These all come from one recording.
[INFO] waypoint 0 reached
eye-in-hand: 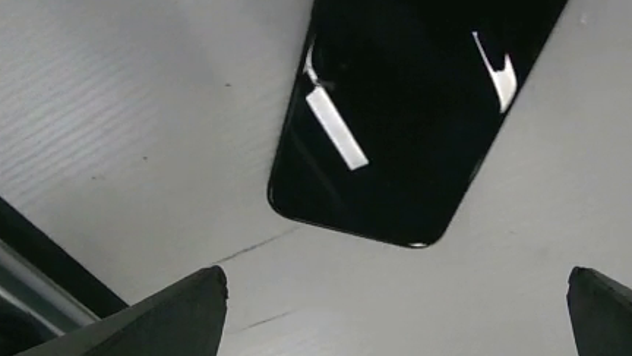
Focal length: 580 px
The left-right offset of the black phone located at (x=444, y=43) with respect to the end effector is 15mm to the right.
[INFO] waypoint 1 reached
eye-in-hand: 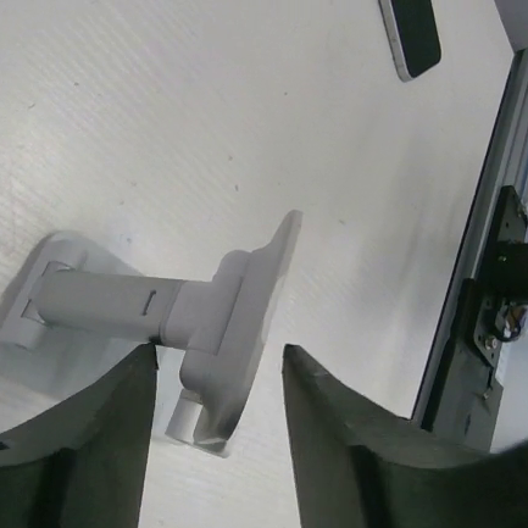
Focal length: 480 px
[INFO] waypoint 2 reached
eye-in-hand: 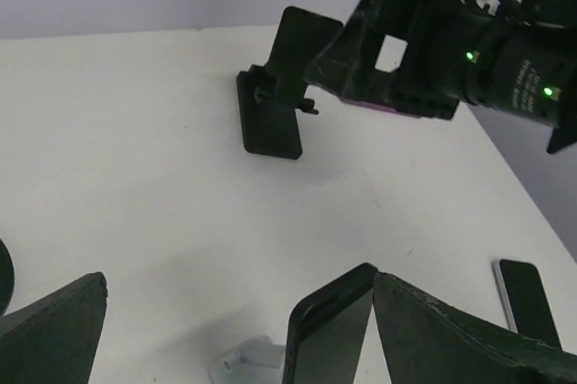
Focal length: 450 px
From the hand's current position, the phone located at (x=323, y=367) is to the right.
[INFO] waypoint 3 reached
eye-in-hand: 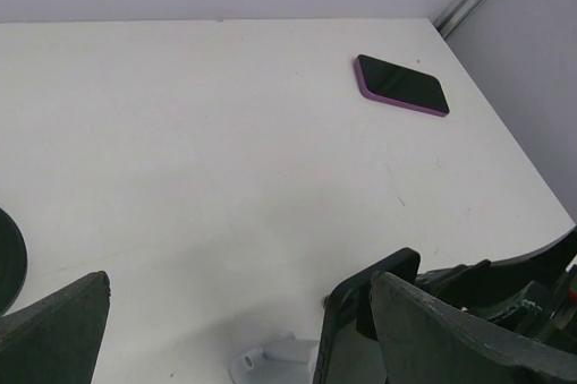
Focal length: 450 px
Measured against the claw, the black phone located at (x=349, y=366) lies right.
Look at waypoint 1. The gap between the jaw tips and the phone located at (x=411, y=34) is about 371mm.
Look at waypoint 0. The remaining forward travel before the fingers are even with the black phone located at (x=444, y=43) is 75mm.
